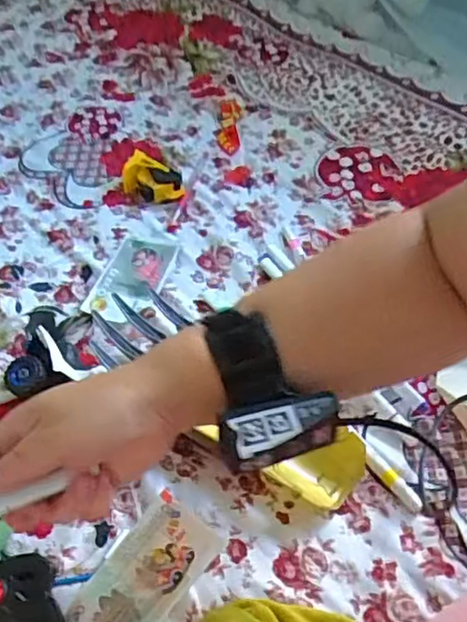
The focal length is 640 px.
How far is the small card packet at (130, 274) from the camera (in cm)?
67.5
